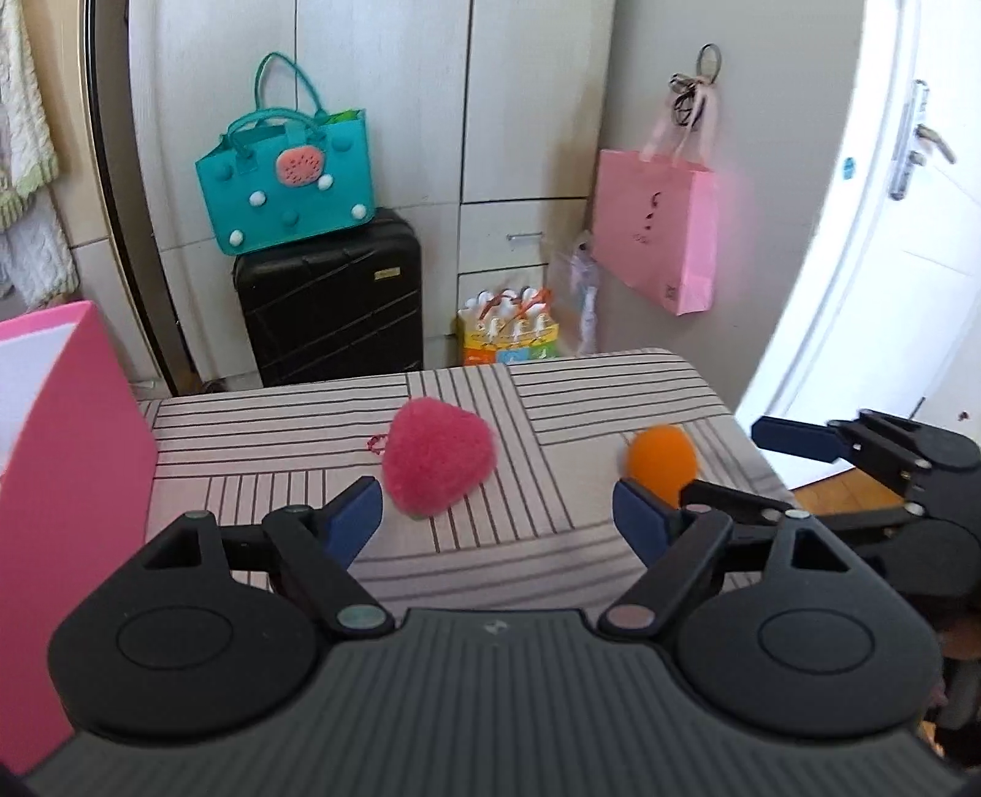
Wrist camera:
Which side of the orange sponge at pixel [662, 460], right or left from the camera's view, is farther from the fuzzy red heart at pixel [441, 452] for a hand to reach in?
right

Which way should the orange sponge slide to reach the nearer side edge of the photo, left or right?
right

